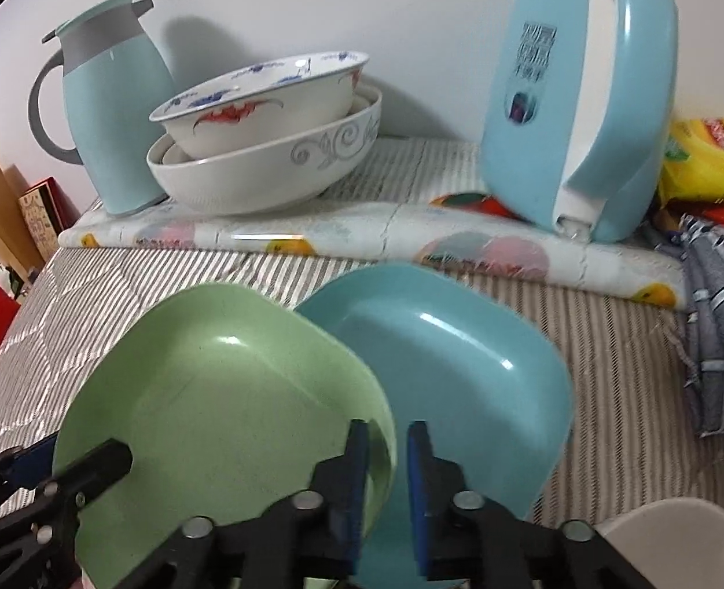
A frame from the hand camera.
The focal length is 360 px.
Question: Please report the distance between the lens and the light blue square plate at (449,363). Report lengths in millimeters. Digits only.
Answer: 174

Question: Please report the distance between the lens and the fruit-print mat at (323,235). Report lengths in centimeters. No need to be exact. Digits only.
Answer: 23

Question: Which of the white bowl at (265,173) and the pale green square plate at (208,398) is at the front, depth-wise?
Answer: pale green square plate

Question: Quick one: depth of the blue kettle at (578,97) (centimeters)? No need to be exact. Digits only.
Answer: 15

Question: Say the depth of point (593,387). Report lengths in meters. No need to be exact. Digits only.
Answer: 0.16

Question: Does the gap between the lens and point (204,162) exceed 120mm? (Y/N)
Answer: Y

